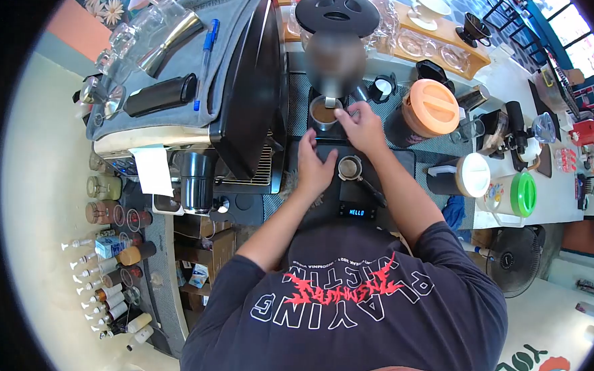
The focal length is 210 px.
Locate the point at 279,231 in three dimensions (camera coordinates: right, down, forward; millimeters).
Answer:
(-39, 101, 451)

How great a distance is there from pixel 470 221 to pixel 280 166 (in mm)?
799

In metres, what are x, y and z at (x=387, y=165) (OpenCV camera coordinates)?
(0.201, -0.046, 0.427)

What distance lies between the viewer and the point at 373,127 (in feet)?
1.443

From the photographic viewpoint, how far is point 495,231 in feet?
4.135

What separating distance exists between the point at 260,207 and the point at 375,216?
0.383 m

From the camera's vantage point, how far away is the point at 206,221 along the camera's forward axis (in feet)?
3.667

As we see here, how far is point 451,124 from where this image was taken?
15.70 inches

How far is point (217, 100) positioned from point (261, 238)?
1.052 feet

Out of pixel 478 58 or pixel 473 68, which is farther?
pixel 473 68

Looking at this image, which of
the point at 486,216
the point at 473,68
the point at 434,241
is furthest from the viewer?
the point at 486,216

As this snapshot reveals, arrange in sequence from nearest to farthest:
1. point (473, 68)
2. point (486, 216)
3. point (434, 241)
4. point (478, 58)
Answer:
point (434, 241) → point (478, 58) → point (473, 68) → point (486, 216)

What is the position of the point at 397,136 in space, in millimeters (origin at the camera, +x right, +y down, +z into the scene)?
(344, -171, 640)

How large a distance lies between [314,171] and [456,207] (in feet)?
1.833

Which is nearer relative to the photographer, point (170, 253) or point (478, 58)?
point (478, 58)

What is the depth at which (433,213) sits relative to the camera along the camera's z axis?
381mm

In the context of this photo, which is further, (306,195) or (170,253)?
(170,253)

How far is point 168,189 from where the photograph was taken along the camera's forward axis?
23.3 cm

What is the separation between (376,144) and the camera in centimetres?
44.3

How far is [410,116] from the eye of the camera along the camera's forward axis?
1.431ft

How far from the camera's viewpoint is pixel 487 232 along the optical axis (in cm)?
129.8

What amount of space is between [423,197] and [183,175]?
45.0 centimetres

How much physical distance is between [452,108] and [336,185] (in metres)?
0.428
